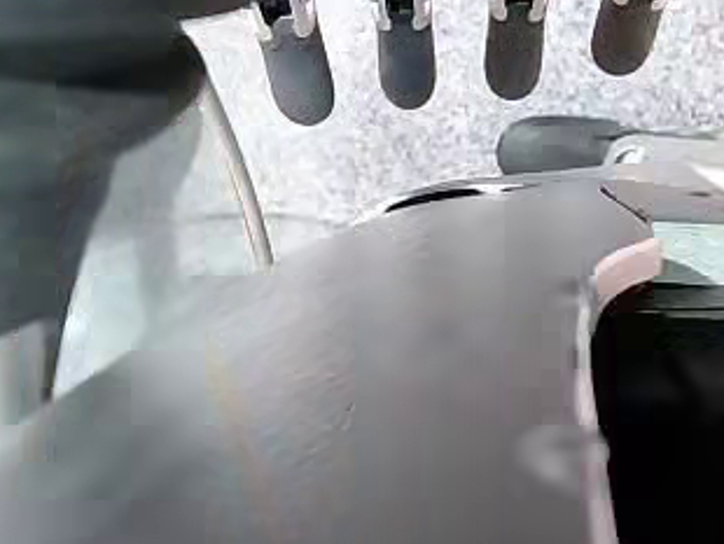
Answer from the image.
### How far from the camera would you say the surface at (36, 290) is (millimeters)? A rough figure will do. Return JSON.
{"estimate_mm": 71}

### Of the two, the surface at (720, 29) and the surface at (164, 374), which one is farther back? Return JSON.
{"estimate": "surface at (720, 29)"}

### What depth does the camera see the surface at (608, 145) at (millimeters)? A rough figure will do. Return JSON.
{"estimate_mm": 608}

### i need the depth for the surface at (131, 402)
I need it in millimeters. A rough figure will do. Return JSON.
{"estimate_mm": 64}

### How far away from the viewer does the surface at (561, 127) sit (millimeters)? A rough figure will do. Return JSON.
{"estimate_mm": 636}

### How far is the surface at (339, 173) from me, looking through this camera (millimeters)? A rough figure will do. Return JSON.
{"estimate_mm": 729}

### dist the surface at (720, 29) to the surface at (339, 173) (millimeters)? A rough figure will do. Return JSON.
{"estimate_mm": 367}

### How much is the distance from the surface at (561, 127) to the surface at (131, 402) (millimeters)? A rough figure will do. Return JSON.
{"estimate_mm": 619}

